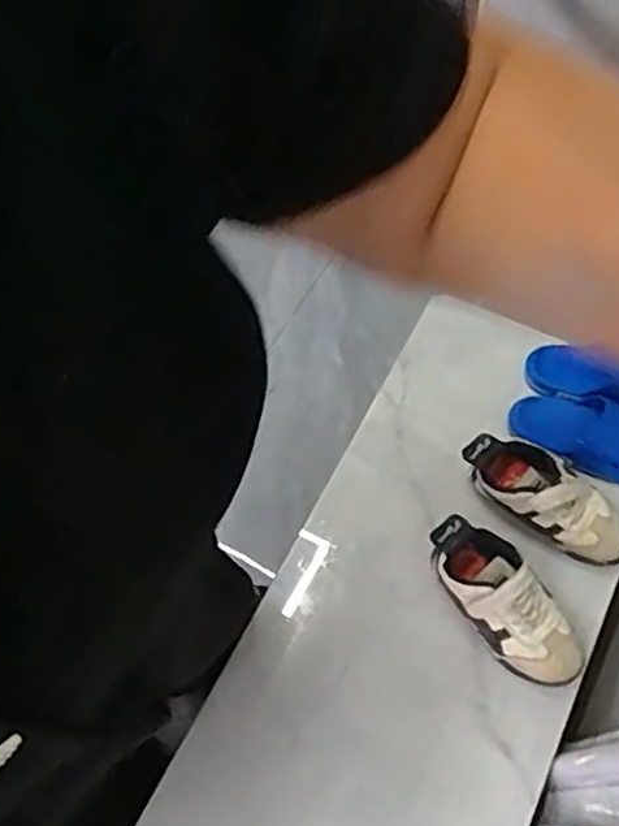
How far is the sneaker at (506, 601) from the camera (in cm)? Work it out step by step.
Edge pixels: (444, 520), (568, 684)
Real size parallel to the image plane: about 20.5 cm
Size in the image = sqrt((568 - 444)^2 + (684 - 520)^2) = 206 px
Focal length: about 770 px
Depth = focal length * real size / size in the image = 770 * 20.5 / 206 = 76.6 cm
